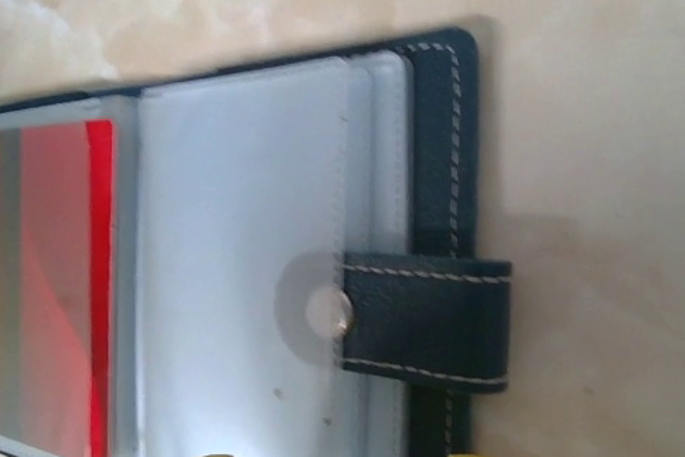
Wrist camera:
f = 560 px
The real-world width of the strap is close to 2.7cm.
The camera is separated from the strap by 9.5cm.
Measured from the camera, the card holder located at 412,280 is 9.6cm away.
